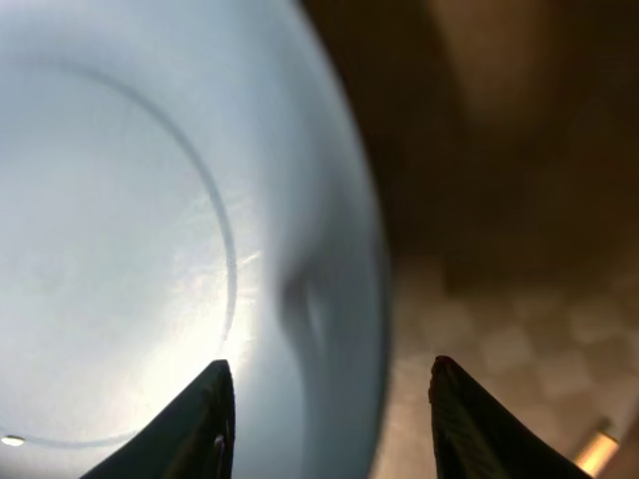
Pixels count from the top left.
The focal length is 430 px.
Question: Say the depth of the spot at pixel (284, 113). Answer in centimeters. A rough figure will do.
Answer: 11 cm

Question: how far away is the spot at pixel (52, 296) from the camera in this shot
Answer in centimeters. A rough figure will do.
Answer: 13 cm

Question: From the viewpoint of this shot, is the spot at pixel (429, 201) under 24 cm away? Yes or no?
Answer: yes

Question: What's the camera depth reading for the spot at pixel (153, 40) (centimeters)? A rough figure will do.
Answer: 12 cm

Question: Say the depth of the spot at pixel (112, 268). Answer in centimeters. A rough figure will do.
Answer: 13 cm

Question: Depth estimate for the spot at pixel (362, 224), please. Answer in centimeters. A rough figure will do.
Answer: 12 cm

